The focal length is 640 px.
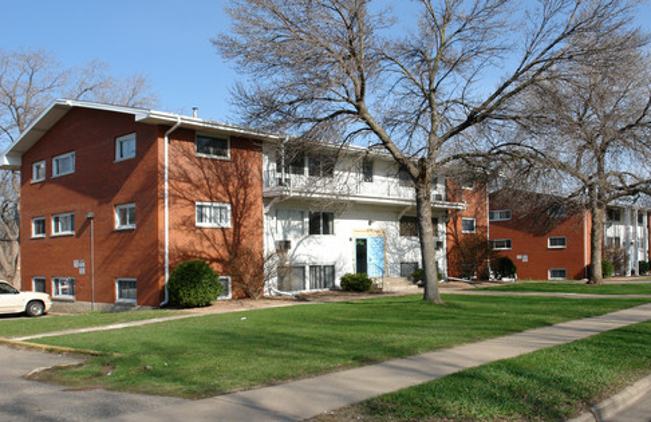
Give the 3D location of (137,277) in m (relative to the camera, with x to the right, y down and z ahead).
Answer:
(-6.95, 2.49, 24.07)

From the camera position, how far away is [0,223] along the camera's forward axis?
5757cm

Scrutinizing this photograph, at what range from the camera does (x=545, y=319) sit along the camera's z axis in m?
15.0

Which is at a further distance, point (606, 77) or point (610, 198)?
point (610, 198)

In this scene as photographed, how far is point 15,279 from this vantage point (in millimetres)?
45089

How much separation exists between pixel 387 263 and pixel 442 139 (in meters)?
13.6

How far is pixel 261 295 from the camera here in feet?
83.6

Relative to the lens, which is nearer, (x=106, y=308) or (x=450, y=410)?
(x=450, y=410)

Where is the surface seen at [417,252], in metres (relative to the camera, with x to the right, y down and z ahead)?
(4.84, 2.19, 33.23)

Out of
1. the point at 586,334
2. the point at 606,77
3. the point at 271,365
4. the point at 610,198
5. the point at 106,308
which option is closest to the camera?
the point at 271,365

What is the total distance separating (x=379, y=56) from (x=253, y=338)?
30.7 feet

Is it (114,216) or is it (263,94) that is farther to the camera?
(114,216)

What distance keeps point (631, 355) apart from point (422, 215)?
33.6 ft

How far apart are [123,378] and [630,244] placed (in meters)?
51.5

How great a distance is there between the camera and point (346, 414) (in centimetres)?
655

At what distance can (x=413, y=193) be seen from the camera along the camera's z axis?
105ft

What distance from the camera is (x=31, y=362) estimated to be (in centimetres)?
1133

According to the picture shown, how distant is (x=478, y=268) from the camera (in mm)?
36634

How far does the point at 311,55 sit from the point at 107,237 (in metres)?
13.1

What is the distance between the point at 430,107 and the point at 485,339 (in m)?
9.16

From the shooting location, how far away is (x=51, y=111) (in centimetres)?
2826

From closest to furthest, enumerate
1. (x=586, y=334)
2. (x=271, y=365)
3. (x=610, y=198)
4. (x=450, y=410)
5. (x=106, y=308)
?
(x=450, y=410) → (x=271, y=365) → (x=586, y=334) → (x=106, y=308) → (x=610, y=198)

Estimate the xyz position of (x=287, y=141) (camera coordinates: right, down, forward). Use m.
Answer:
(-1.17, -2.15, 19.80)
